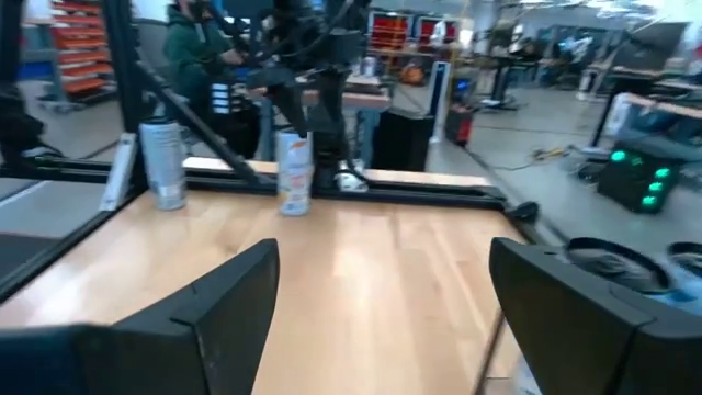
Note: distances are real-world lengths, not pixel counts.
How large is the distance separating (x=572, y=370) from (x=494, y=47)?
5518 mm

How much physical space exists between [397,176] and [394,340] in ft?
1.653

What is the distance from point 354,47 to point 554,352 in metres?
0.457

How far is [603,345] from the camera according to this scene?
2.54 inches

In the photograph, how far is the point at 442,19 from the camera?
15.461ft

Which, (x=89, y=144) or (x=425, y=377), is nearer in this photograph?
(x=425, y=377)

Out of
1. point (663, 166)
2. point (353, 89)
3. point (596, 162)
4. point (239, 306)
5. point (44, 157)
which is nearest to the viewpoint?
point (239, 306)

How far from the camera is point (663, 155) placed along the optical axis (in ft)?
8.998

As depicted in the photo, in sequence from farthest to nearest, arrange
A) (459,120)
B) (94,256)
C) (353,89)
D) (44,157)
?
(459,120)
(353,89)
(44,157)
(94,256)

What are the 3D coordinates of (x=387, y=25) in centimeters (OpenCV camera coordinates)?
(51.1, -229.6, 474.9)

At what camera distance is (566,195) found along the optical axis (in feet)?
10.166

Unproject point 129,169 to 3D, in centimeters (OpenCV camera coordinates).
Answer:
(-40.6, -5.2, 65.6)

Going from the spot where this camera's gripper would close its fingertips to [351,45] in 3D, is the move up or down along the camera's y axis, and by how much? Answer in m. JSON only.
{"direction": "up", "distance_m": 0.217}

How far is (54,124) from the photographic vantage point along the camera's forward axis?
11.661 ft

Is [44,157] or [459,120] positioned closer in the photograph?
[44,157]

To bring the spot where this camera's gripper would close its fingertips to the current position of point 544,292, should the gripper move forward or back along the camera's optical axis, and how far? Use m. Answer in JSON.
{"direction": "back", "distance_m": 0.028}

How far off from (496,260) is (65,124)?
4.606m

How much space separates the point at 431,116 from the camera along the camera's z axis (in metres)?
2.971

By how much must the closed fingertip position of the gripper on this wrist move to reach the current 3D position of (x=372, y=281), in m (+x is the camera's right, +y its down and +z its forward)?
(0.021, 0.098, 0.388)

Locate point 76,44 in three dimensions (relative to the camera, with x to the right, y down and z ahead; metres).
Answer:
(-3.084, -1.730, 3.989)

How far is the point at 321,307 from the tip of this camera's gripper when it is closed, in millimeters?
356

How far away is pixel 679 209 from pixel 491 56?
2.879 metres

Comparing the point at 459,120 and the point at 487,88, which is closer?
the point at 459,120

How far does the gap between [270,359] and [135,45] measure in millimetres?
571

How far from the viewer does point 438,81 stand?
3997mm

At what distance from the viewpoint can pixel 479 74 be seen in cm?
494.2

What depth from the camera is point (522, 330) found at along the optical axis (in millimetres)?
90
